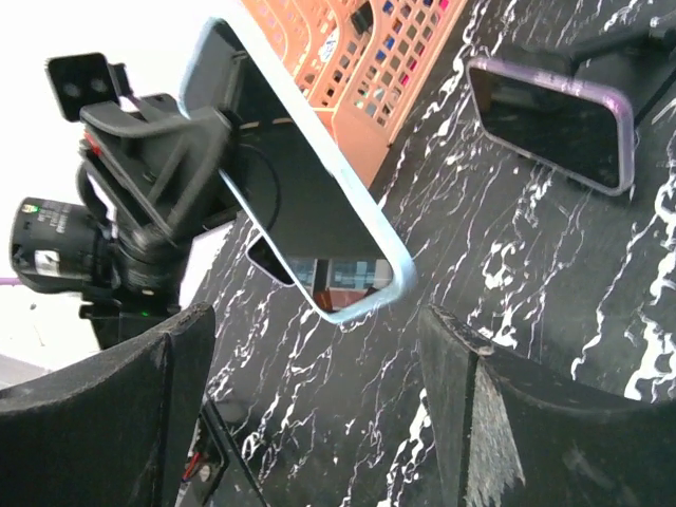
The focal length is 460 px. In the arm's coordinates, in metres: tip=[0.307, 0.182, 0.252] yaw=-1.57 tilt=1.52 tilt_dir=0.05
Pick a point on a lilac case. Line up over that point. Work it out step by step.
Lilac case: pixel (554, 81)
Going straight down, the gripper lands at: (601, 436)
Offset right in the picture ≈ 0.074 m (as if seen from straight overhead; perspective puts the point's pixel left of the landing spot)
Offset up in the picture ≈ 0.193 m
Picture right, in the arm's axes = (cos(yaw), sin(yaw)) = (cos(-1.57), sin(-1.57)) = (0.001, -1.000)
Picture up, in the arm's axes = (-sin(yaw), cos(yaw)) = (1.000, 0.001)
Move = offset right × picture right + offset up × picture up = 0.074 × (0.001, -1.000) + 0.193 × (1.000, 0.001) = (0.193, -0.074) m
Goal = tip + move = (0.307, 0.182) + (0.193, -0.074) = (0.500, 0.108) m
Length of the move = √(0.193² + (-0.074)²) = 0.207 m
Lined up before moving (within 0.02 m)? 0.207 ≥ 0.02, so no
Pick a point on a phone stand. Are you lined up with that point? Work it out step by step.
Phone stand: pixel (635, 58)
Going straight down, the gripper lands at: (601, 436)
Offset right in the picture ≈ 0.122 m
Offset up in the picture ≈ 0.254 m
Picture right, in the arm's axes = (cos(yaw), sin(yaw)) = (cos(-1.57), sin(-1.57)) = (0.001, -1.000)
Picture up, in the arm's axes = (-sin(yaw), cos(yaw)) = (1.000, 0.001)
Move = offset right × picture right + offset up × picture up = 0.122 × (0.001, -1.000) + 0.254 × (1.000, 0.001) = (0.254, -0.122) m
Goal = tip + move = (0.307, 0.182) + (0.254, -0.122) = (0.561, 0.060) m
Length of the move = √(0.254² + (-0.122)²) = 0.282 m
Lined up (within 0.02 m)? 0.282 ≥ 0.02, so no
